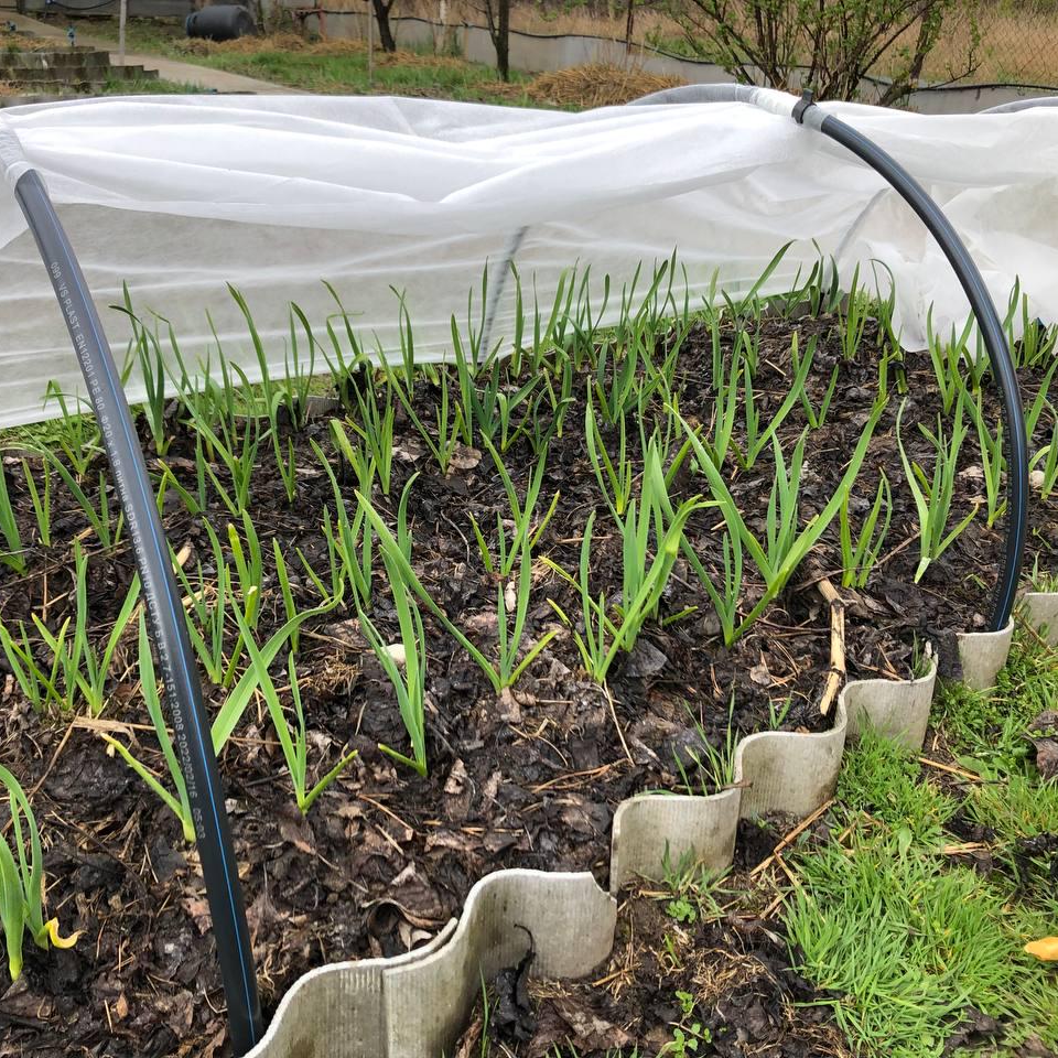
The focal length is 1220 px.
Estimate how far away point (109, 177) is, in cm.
183.7
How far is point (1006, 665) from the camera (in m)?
1.976
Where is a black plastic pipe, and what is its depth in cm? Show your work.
Position in the image: (963, 276)
Edges: (781, 94), (1023, 575)
Span in pixels = sqrt((1023 - 781)^2 + (575 - 94)^2) = 538 px
Actual span ≈ 85.0 cm
Distance = focal length * actual span / span in pixels = 1220 * 85.0 / 538 = 192.8 cm
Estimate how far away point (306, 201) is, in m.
1.911
